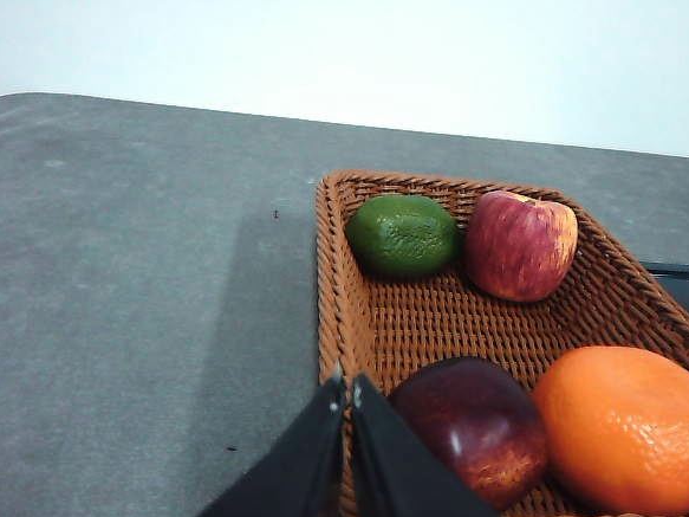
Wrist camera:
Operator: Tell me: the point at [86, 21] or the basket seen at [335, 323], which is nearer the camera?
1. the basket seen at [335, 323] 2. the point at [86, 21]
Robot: 1
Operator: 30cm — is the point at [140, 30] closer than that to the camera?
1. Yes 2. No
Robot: 2
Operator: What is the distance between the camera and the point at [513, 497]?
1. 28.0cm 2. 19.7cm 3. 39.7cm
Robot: 2
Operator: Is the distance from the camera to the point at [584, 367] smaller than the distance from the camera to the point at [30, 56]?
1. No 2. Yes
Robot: 2
